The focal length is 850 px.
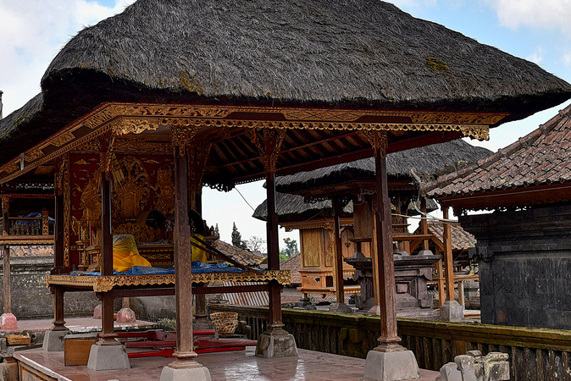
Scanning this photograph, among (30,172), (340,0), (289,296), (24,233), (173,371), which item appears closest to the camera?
(173,371)

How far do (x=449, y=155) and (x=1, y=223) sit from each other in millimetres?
9850

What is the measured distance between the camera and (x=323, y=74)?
25.7 ft

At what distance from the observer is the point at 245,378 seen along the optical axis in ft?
29.2

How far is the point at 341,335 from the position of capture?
1156cm

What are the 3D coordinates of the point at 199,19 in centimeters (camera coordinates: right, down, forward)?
(-83, -165, 799)

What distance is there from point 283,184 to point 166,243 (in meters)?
7.10

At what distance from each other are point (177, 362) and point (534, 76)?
14.8 feet

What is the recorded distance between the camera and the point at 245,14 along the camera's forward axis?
8346 millimetres

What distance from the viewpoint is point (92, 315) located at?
2092 cm

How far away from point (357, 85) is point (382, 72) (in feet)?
1.32

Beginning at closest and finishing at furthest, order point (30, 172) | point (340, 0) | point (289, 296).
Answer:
point (340, 0) → point (30, 172) → point (289, 296)

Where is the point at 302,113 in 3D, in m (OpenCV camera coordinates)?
(0.16, -0.74, 8.03)

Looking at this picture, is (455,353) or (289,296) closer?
(455,353)

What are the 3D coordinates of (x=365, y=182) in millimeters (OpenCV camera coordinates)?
(1599, -182, 17203)

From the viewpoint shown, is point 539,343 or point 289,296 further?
point 289,296

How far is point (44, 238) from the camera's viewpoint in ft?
57.9

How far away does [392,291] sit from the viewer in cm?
884

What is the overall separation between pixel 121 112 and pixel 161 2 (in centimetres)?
123

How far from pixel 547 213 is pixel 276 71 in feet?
14.4

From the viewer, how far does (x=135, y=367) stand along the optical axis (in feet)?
32.2

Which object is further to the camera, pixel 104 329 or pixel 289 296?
pixel 289 296

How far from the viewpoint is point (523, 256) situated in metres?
10.8
